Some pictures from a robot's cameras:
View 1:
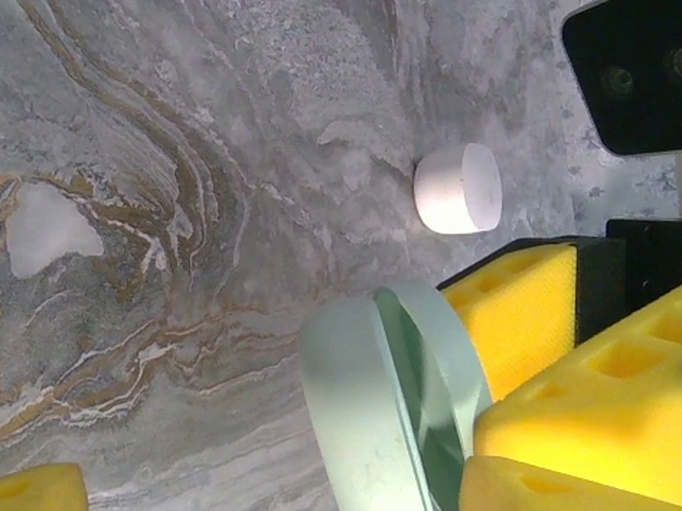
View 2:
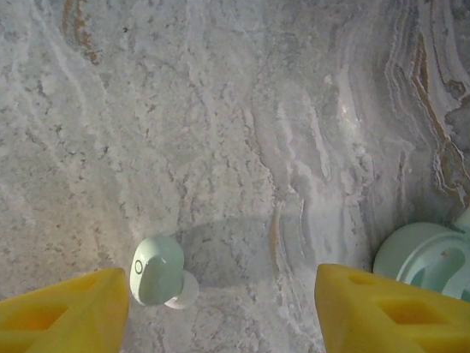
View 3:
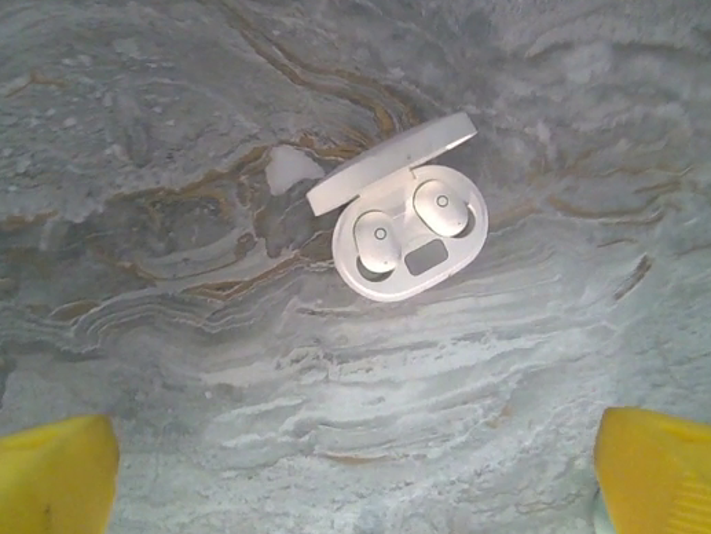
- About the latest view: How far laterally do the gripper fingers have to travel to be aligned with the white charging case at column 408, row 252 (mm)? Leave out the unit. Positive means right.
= 20
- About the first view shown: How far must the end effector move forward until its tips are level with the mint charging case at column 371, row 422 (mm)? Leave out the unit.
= 14
